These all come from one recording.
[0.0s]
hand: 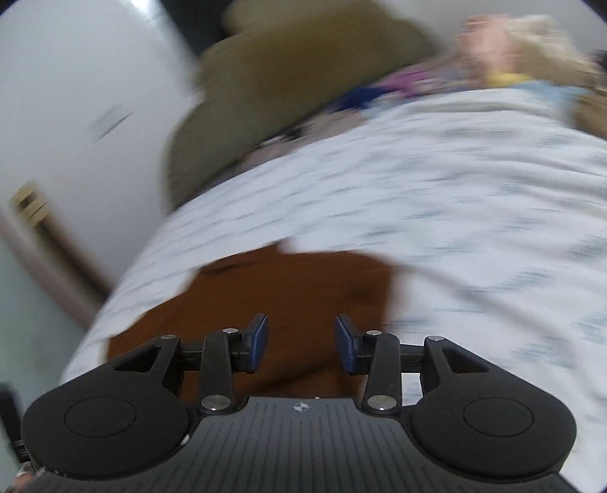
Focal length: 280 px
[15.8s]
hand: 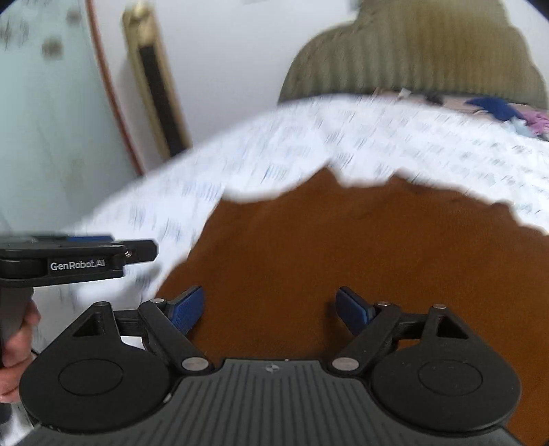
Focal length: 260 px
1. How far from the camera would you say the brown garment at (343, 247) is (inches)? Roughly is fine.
8 inches
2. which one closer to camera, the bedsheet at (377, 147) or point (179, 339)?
point (179, 339)
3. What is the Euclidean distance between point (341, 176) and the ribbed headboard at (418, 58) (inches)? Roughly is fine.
43 inches
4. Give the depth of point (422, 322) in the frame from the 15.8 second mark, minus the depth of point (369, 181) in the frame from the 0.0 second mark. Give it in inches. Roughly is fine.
-13 inches
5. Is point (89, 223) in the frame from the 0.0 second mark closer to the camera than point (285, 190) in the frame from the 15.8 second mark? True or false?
false
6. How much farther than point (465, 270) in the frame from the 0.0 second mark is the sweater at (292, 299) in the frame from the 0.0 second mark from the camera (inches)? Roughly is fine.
3 inches
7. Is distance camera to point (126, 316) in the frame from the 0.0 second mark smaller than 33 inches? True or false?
true
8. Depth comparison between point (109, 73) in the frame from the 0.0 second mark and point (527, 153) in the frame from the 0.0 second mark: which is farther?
point (109, 73) in the frame from the 0.0 second mark
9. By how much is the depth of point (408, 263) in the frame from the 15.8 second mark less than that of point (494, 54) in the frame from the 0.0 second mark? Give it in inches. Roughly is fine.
13 inches
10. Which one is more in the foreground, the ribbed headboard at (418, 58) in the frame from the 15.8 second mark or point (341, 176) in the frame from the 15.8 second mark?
point (341, 176) in the frame from the 15.8 second mark
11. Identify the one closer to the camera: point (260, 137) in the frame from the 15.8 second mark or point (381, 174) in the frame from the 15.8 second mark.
point (381, 174) in the frame from the 15.8 second mark
